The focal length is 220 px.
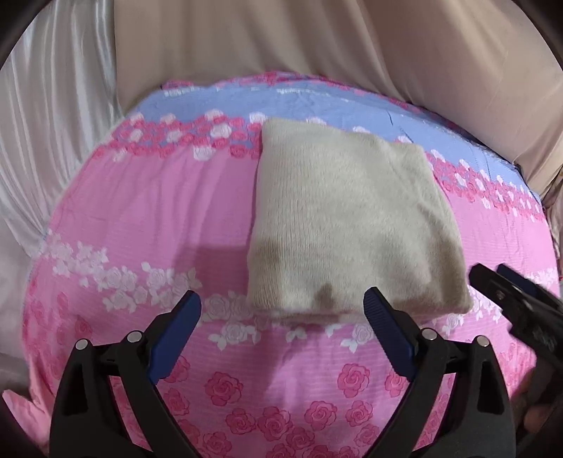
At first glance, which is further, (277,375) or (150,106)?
(150,106)

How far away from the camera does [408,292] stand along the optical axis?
171 millimetres

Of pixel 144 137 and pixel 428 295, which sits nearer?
pixel 428 295

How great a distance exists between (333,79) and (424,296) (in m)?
0.564

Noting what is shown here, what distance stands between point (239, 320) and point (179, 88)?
1.800ft

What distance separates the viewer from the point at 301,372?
0.598 ft

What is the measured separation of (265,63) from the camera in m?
0.437

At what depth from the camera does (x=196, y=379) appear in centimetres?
16.9

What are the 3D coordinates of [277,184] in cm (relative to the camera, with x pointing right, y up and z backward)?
(-0.3, 4.5, -21.5)

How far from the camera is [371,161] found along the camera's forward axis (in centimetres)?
24.1

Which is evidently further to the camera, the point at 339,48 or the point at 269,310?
the point at 339,48

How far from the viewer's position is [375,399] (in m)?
0.167

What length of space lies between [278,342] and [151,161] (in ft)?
1.087

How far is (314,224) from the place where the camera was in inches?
7.34

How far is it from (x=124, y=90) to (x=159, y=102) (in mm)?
120

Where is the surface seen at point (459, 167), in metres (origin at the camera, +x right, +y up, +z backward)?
(0.424, 0.146, -0.366)

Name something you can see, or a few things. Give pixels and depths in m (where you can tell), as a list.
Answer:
- shiny white satin cloth [46,116]
- pink rose-print sheet [148,211]: 0.259 m
- cream fleece garment [348,226]: 0.189 m

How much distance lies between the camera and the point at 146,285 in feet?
0.694
